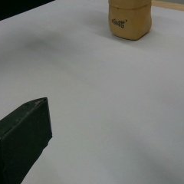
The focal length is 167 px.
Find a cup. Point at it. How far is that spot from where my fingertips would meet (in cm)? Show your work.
Where the fingertips would meet: pixel (129, 101), depth: about 11.2 cm
Cup: pixel (130, 19), depth: about 28.9 cm
Forward = object depth - fingertip depth = 28.9 - 11.2 = 17.7 cm
Right of the fingertips: about 1.6 cm
Down from the fingertips: about -13.2 cm
Straight-line distance = sqrt(forward^2 + right^2 + down^2) = sqrt(17.7^2 + 1.6^2 + (-13.2)^2) = 22.1 cm
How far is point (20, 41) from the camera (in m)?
0.39
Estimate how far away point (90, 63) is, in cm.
28.0
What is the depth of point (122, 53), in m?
0.29
